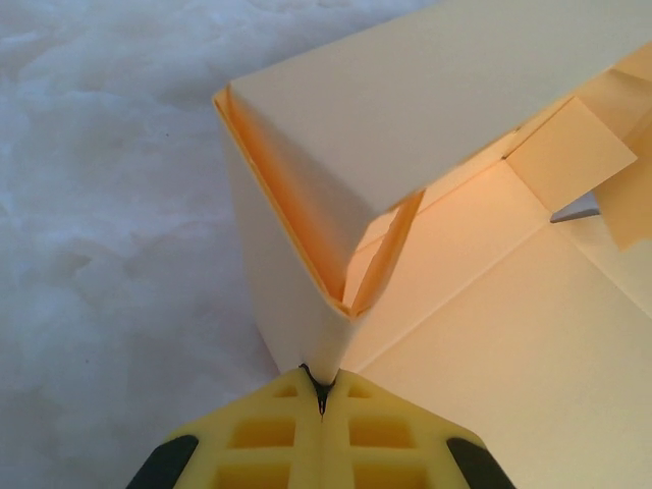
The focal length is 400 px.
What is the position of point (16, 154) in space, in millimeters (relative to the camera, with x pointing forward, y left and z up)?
(158, 121, 37)

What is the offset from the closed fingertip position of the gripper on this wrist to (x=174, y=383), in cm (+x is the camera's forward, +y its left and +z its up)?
(4.9, 5.3, -1.4)

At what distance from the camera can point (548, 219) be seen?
186 mm

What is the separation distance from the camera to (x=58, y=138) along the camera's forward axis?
0.16 metres

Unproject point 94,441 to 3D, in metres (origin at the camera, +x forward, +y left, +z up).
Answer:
(0.132, 0.075, -0.065)

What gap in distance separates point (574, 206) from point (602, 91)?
0.06 meters

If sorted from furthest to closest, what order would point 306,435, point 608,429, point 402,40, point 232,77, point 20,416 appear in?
point 232,77 → point 608,429 → point 20,416 → point 402,40 → point 306,435

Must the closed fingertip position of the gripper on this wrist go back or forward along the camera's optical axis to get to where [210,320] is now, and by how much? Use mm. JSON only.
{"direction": "forward", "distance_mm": 59}

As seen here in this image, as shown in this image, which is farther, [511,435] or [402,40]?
[511,435]

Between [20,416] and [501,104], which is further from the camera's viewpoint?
[20,416]

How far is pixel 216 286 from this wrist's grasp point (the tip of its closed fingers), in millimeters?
78

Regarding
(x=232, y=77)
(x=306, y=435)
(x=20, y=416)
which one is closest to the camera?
(x=306, y=435)

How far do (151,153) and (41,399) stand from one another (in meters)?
0.10

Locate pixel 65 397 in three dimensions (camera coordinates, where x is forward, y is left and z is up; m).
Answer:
(0.135, 0.086, -0.051)

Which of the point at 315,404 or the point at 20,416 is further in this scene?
the point at 20,416

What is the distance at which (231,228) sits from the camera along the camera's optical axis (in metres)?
0.17

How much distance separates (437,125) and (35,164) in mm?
160

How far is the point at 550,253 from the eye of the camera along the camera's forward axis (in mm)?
180

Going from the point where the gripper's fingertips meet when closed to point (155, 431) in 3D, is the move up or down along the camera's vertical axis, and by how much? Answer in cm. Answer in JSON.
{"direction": "down", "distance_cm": 2.9}

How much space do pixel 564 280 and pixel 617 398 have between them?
50 mm

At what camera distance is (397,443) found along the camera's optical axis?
72 mm

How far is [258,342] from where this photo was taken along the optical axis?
0.502 ft

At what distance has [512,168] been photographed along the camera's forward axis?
188 mm

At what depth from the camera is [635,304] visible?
175mm

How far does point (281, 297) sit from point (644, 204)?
6.22 inches

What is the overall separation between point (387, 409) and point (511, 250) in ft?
0.43

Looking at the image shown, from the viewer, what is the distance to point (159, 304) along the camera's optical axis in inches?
5.93
